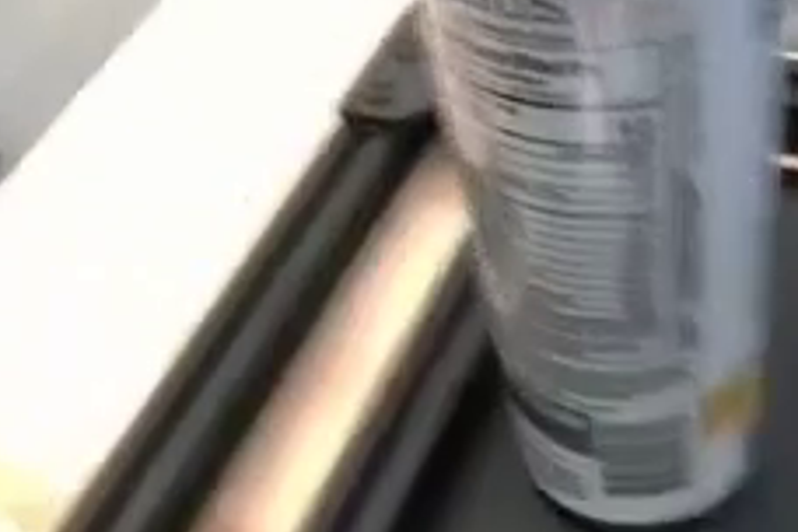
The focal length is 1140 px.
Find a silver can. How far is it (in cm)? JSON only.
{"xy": [600, 131], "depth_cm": 16.8}
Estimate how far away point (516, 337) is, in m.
0.220
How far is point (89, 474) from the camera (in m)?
0.292
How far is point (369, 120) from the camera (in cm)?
32.7
